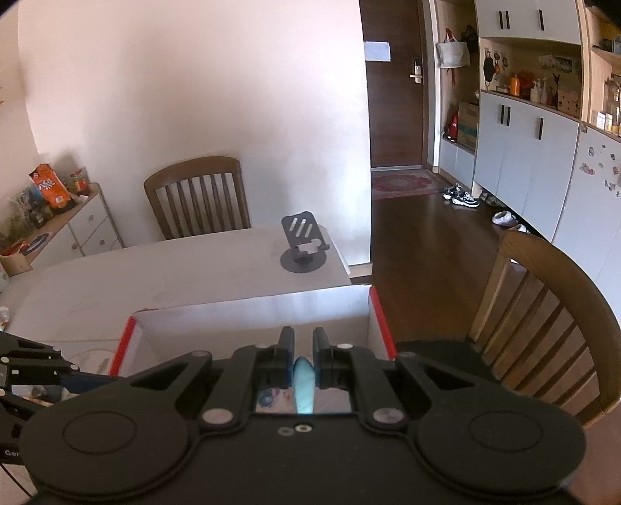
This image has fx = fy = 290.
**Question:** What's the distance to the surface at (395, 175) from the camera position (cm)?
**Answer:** 272.7 centimeters.

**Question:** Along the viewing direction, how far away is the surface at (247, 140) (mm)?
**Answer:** 1115 millimeters.

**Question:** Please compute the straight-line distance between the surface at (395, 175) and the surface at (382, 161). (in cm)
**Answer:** 21.8 centimeters.

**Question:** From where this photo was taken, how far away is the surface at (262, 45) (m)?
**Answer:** 0.870 meters.

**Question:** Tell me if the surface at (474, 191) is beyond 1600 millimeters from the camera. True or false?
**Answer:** True.

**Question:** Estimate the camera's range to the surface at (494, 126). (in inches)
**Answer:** 64.4 inches.

